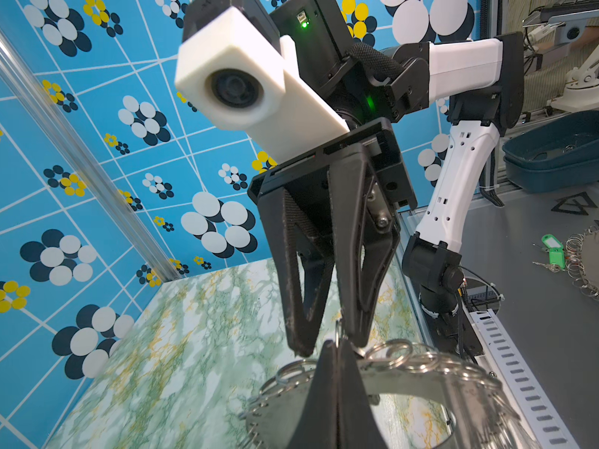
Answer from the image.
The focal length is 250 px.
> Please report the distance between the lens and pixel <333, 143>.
0.145 m
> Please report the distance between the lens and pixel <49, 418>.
0.601 m
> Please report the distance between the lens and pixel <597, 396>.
0.284 m
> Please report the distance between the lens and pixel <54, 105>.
0.654 m
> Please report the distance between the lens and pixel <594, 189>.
0.515 m
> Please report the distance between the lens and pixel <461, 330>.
0.395 m
